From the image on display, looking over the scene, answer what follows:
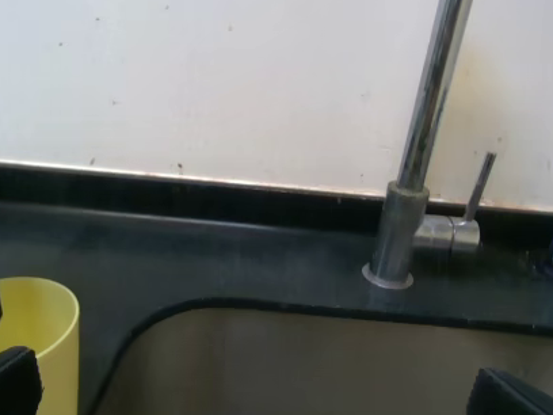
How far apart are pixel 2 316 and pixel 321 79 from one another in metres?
0.328

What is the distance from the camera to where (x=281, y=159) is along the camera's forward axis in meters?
0.453

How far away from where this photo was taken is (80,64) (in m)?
0.414

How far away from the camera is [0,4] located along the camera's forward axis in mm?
393

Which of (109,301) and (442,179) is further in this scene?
(442,179)

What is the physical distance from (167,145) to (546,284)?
0.389 metres

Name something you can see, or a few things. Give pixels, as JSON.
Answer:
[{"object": "yellow cup", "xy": [0, 343]}]

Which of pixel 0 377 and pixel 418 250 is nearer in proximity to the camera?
pixel 0 377

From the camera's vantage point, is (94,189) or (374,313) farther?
(94,189)

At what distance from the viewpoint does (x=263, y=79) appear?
0.423 meters

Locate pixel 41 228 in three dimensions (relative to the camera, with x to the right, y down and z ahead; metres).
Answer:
(-0.230, 0.020, 0.420)

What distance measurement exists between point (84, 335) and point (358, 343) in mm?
213

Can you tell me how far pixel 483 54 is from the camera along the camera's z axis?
1.385 feet

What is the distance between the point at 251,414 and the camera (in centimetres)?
38.2

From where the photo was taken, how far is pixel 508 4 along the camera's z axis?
40.6 centimetres

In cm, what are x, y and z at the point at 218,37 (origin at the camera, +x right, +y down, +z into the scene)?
(-5.3, -15.5, 40.8)

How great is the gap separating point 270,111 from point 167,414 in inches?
11.28

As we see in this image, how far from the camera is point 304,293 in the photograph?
0.368 metres
